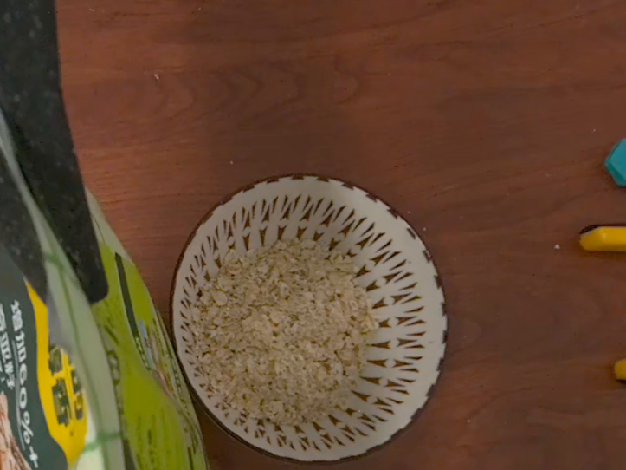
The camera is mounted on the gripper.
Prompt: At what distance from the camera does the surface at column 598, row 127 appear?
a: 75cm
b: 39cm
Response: b

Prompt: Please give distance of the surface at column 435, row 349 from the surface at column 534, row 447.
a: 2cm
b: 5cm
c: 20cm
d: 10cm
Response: d

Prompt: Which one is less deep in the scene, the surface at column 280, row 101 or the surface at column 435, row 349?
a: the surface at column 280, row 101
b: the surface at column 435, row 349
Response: b

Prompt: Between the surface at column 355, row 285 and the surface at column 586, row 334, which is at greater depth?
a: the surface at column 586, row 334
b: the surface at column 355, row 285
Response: a

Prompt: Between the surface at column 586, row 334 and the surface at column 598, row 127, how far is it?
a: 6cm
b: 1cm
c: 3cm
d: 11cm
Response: d

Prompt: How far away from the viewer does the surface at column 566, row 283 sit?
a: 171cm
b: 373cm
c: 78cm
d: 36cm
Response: d

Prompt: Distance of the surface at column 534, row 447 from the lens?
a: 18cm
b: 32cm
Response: b

